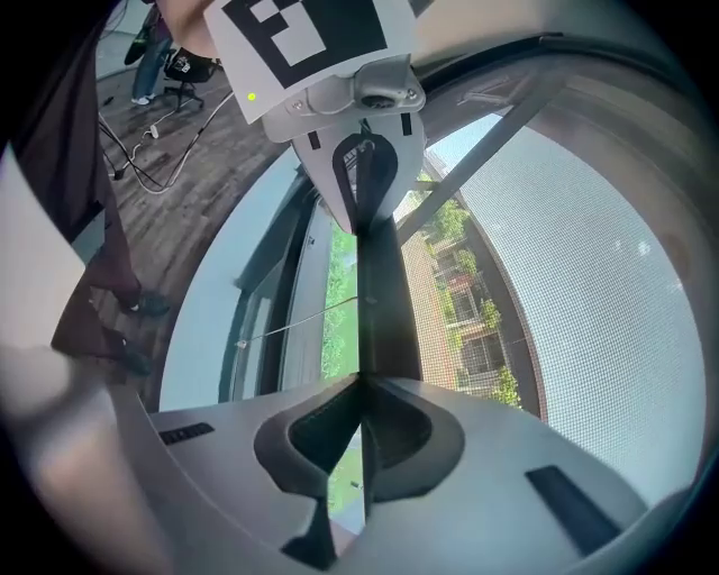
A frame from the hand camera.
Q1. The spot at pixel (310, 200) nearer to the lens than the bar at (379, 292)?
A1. No.

